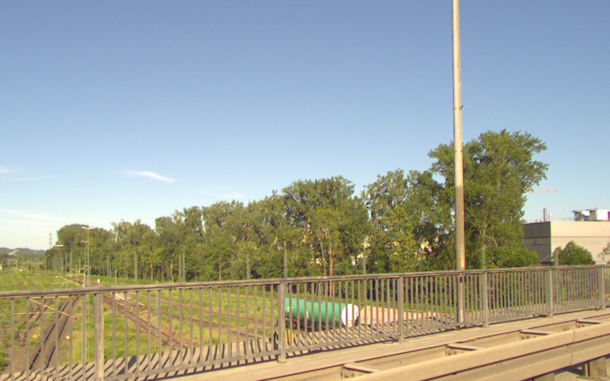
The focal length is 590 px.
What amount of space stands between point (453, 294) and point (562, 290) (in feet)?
13.1

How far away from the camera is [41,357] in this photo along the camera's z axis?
55387mm

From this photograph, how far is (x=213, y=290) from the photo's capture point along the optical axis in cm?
627

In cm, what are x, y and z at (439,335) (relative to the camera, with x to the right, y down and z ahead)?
(204, 216, 939)

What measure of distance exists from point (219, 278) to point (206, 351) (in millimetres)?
58845

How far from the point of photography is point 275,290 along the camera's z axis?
7002 mm

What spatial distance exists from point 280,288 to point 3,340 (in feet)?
233

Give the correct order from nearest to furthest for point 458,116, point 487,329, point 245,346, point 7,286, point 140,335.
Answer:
point 7,286
point 487,329
point 458,116
point 245,346
point 140,335

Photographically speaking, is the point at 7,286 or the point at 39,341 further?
the point at 39,341

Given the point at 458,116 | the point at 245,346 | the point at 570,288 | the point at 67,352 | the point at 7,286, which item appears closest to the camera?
the point at 7,286

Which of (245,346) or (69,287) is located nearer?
(69,287)

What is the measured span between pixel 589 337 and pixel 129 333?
7123cm

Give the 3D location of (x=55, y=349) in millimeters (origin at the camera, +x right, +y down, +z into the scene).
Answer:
(-27247, 16799, 60297)

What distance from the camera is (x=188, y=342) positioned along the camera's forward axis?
223 ft

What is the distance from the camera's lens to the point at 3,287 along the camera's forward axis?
14.9 feet

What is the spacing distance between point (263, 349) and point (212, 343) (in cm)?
721

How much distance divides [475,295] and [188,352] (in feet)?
180

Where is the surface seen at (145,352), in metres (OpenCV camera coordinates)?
(-15.66, 15.41, 55.60)

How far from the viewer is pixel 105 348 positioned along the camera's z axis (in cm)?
5747

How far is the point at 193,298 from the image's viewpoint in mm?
6169

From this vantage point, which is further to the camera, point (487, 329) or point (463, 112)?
point (463, 112)

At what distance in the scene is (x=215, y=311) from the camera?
6349 mm

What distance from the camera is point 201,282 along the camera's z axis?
6167 millimetres
